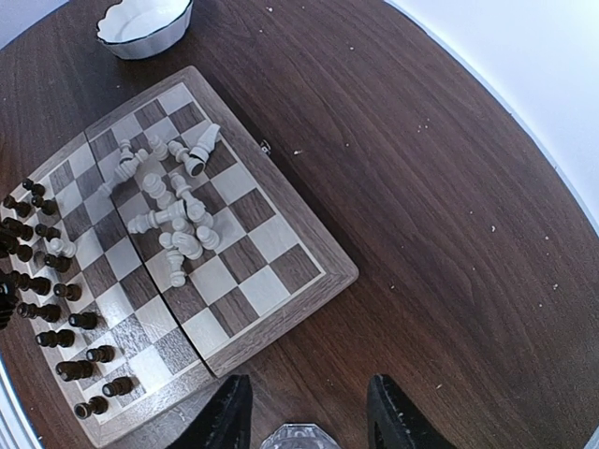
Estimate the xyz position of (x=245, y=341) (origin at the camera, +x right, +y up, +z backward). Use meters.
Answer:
(-0.045, -0.093, -0.231)

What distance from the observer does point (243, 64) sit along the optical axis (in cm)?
34.9

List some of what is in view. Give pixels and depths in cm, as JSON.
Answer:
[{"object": "white scalloped bowl", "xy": [145, 21], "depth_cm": 36.4}]

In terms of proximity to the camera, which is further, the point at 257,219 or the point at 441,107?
the point at 441,107

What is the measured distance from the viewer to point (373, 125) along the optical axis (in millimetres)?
330

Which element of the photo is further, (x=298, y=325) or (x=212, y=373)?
(x=298, y=325)

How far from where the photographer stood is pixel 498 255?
0.962 feet

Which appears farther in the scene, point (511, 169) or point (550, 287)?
point (511, 169)

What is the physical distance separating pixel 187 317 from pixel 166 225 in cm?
8.0

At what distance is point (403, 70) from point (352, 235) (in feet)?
0.767

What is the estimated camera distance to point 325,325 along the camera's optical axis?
10.37 inches

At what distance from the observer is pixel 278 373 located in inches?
9.77

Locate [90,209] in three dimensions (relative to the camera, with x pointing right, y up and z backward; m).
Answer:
(-0.203, 0.012, -0.255)

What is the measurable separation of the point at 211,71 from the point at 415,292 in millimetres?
333

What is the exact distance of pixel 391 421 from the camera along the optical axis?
7.1cm

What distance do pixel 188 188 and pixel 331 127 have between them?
16.2 cm

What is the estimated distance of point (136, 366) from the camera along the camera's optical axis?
0.217 meters

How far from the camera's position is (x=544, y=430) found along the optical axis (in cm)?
23.2
